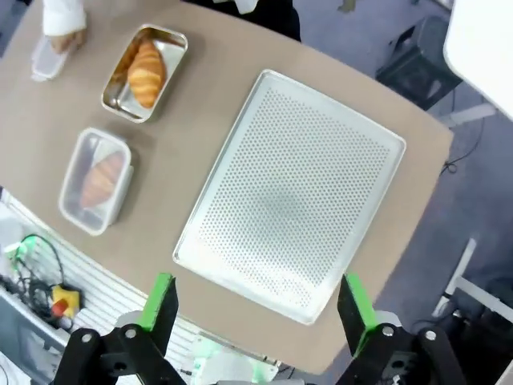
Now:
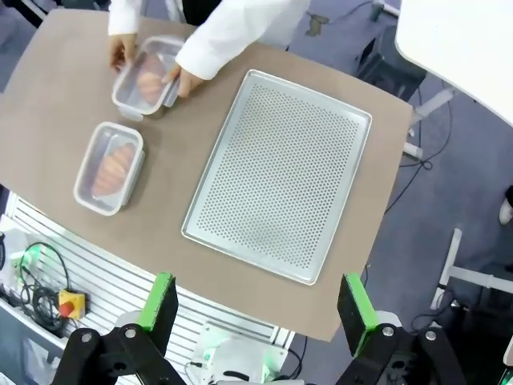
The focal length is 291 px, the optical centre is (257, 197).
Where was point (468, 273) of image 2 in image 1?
[474, 289]
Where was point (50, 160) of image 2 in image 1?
[38, 158]
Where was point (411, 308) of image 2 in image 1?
[413, 312]
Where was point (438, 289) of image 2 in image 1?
[442, 298]
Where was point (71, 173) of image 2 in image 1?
[59, 176]
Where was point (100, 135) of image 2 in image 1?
[85, 142]
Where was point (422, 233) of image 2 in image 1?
[436, 238]
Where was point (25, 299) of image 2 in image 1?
[21, 289]
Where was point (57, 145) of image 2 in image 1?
[45, 142]
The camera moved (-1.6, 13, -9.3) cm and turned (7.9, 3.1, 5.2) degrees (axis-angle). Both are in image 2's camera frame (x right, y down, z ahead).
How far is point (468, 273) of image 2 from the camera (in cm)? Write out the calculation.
Same point in image 1: (474, 289)
Lens distortion: too large to triangulate
Depth by eye: about 123.3 cm
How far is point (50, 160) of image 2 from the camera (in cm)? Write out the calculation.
Same point in image 1: (38, 158)
Lens distortion: too large to triangulate
Depth by eye: about 62.9 cm
